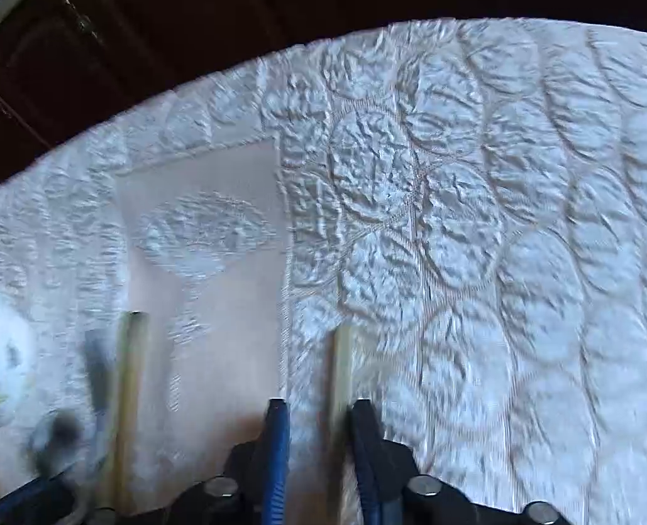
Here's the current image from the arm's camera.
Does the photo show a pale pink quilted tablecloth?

yep

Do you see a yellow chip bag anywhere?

nope

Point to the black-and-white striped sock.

can't see any black-and-white striped sock

